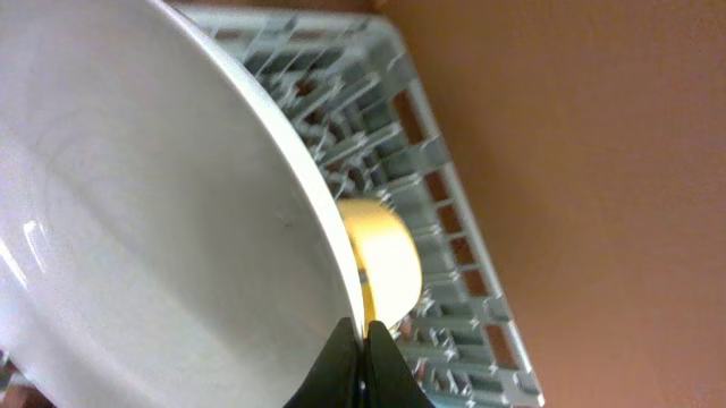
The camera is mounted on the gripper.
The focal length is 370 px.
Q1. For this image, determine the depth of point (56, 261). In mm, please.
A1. 134 millimetres

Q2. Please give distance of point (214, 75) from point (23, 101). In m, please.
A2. 0.069 metres

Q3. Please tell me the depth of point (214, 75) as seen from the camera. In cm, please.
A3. 8.2 centimetres

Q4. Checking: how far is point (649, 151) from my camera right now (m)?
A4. 0.383 metres

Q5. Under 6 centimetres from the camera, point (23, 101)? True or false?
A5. false

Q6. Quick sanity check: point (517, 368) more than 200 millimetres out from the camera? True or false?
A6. true

